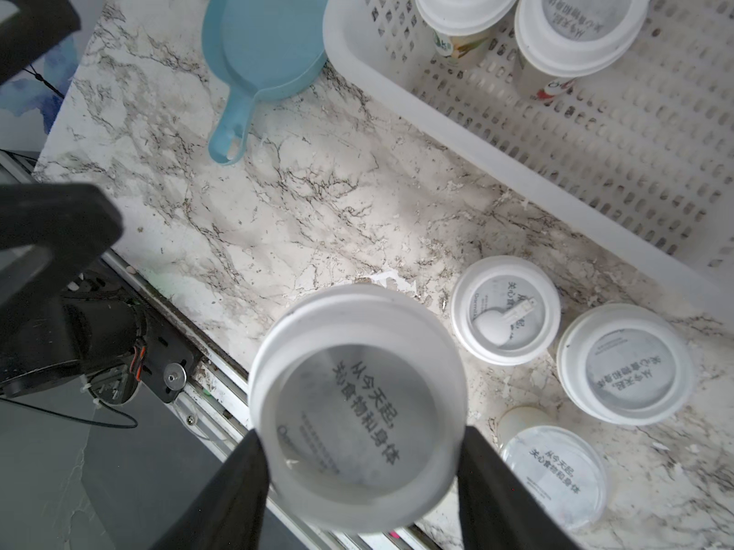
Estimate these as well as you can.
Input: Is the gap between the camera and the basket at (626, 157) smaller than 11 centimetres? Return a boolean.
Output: False
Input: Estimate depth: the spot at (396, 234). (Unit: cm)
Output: About 30.2 centimetres.
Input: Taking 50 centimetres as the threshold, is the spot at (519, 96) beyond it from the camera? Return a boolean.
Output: False
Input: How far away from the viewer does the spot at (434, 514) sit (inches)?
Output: Around 11.9 inches.
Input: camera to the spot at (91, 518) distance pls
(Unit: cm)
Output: Looks like 38.1 centimetres.
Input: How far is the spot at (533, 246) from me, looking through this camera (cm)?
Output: Roughly 28.0 centimetres from the viewpoint.
